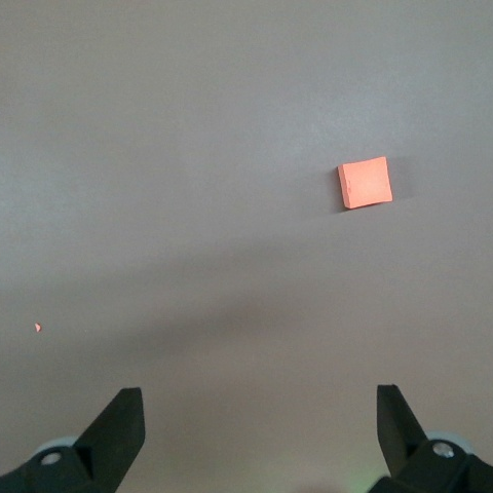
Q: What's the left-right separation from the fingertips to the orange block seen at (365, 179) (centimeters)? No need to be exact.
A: 12 right
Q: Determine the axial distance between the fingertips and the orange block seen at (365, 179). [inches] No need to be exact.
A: 16
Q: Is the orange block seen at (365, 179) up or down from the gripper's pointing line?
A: up
